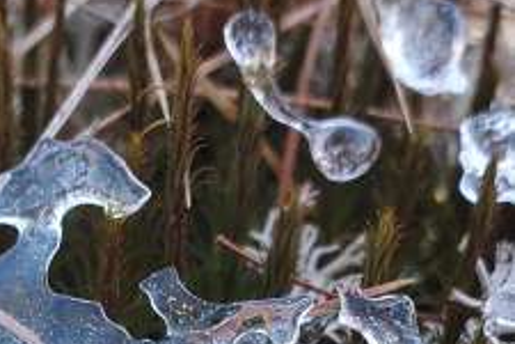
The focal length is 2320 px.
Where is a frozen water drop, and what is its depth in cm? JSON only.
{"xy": [415, 26], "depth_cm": 24.3}
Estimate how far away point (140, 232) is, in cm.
21.7
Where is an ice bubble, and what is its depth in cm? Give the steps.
Location: (323, 134)
Opposite edges: (227, 21), (362, 173)
Size in pixels = sqrt((362 - 227)**2 + (173 - 21)**2) = 203 px
True size ~ 2.0 cm
Distance = focal length * true size / size in pixels = 2320 * 2.0 / 203 = 22.9 cm
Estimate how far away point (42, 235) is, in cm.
20.7
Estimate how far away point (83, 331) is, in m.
0.200
